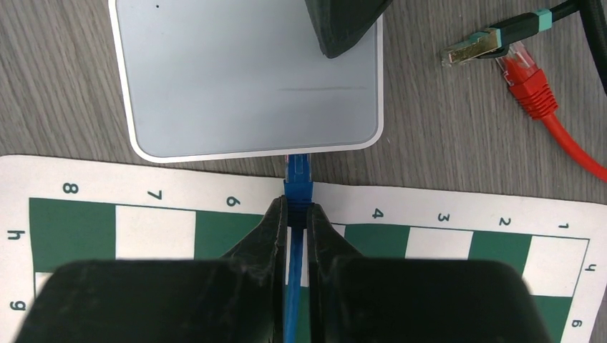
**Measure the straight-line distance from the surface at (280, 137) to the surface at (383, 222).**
74 millimetres

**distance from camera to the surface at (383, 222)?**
162 millimetres

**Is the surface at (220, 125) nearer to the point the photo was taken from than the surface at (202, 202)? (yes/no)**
yes

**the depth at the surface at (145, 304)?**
31 millimetres

